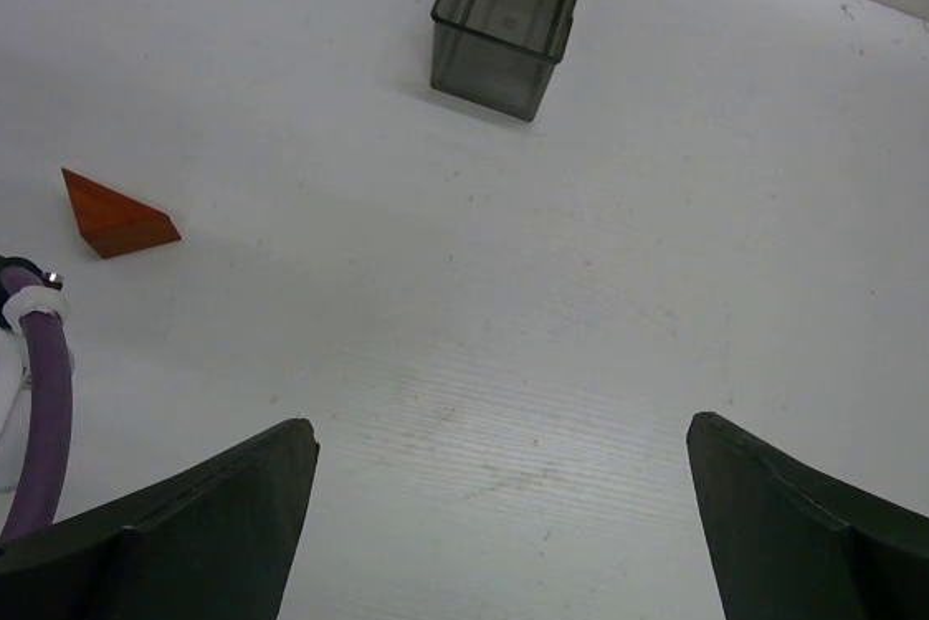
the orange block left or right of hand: Left
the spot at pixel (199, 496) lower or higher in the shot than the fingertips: Lower
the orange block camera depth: 33.2 centimetres
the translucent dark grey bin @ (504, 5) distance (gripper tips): 38.8 centimetres
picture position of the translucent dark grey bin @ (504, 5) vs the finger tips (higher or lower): Higher
